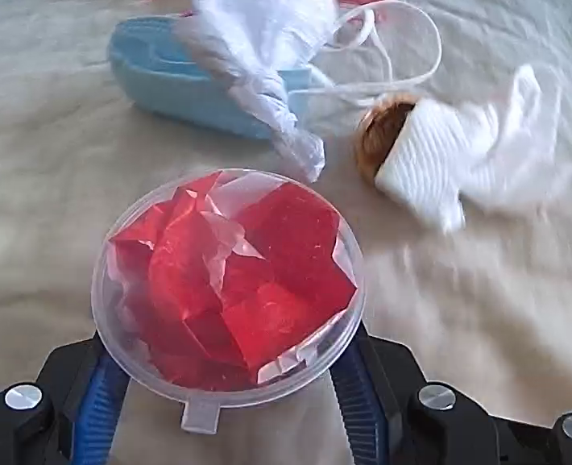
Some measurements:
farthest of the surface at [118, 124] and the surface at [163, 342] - The surface at [118, 124].
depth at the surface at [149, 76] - 16.0 centimetres.
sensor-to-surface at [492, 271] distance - 13.7 centimetres.
